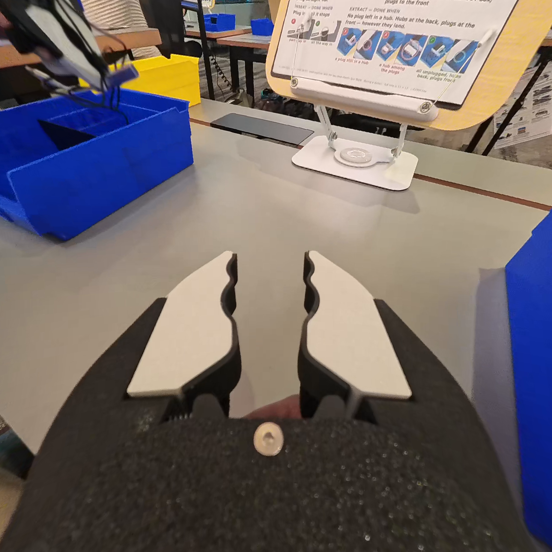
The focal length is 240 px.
**Question:** Tell me if pixel 284,457 is farther away than pixel 266,202. (yes/no)
**Answer:** No.

**Question:** Tell me if pixel 34,140 is farther away than pixel 16,326. (yes/no)
**Answer:** Yes.

**Question:** Tell me if pixel 39,257 is farther away than pixel 551,299. (yes/no)
**Answer:** Yes.

